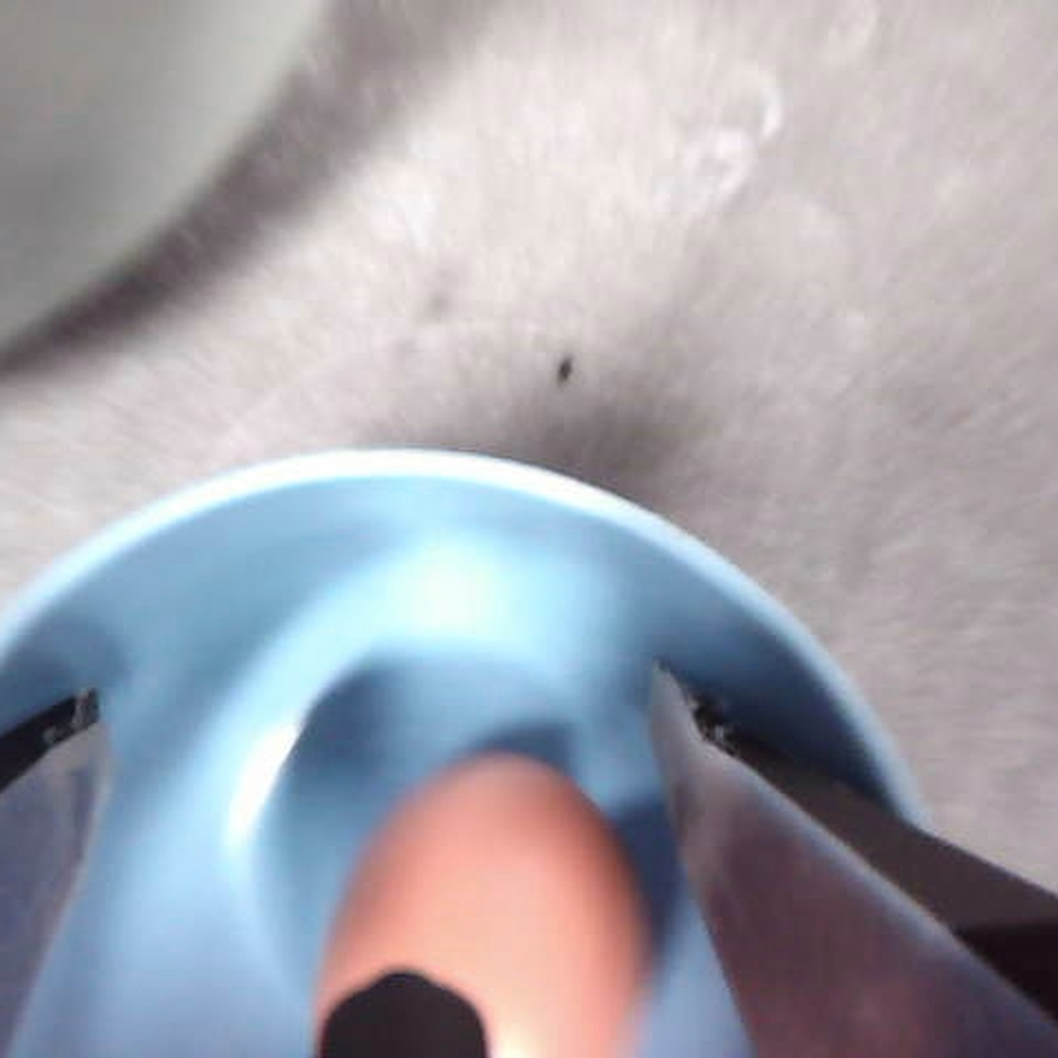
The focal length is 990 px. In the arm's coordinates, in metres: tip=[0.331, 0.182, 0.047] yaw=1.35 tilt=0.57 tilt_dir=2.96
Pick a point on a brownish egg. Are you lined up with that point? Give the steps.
Brownish egg: at (494, 907)
Going straight down, the gripper lands at: (389, 718)
Gap right in the image ≈ 0.013 m
Gap up in the image ≈ -0.022 m
Image right, in the arm's axes = (cos(yaw), sin(yaw)) = (cos(1.35), sin(1.35)) = (0.219, 0.976)
Image up, in the arm's axes = (-sin(yaw), cos(yaw)) = (-0.976, 0.219)
Move = gap right × image right + gap up × image up = 0.013 × (0.219, 0.976) + (-0.022) × (-0.976, 0.219) = (0.024, 0.008) m
Target = tip + move = (0.331, 0.182) + (0.024, 0.008) = (0.355, 0.190) m
Distance to move = √(0.024² + 0.008²) = 0.025 m
Lined up (within 0.02 m)? 0.025 ≥ 0.02, so no
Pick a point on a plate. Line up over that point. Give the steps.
Plate: at (173, 662)
Going straight down, the gripper lands at: (389, 718)
Gap right in the image ≈ -0.029 m
Gap up in the image ≈ 0.007 m
Image right, in the arm's axes = (cos(yaw), sin(yaw)) = (cos(1.35), sin(1.35)) = (0.219, 0.976)
Image up, in the arm's axes = (-sin(yaw), cos(yaw)) = (-0.976, 0.219)
Move = gap right × image right + gap up × image up = -0.029 × (0.219, 0.976) + 0.007 × (-0.976, 0.219) = (-0.013, -0.027) m
Target = tip + move = (0.331, 0.182) + (-0.013, -0.027) = (0.318, 0.155) m
Distance to move = √((-0.013)² + (-0.027)²) = 0.030 m
Already lined up (within 0.02 m)? 0.030 ≥ 0.02, so no
